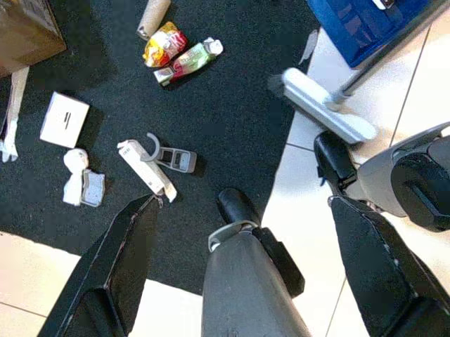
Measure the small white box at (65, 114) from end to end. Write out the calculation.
Actual size ≈ 10.4 cm
Edge pixels: (56, 144), (71, 98)
Size in pixels = √((71 − 56)² + (144 − 98)²) = 48 px
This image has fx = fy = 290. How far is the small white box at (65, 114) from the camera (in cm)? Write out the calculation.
Depth = focal length × actual size ÷ size in pixels = 290 × 10.4 ÷ 48 = 62.8 cm
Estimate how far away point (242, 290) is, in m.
0.19
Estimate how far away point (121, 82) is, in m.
0.64
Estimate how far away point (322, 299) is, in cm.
67.2
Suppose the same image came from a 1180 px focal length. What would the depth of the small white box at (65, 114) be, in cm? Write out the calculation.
Depth = focal length × actual size ÷ size in pixels = 1180 × 10.4 ÷ 48 = 255.7 cm
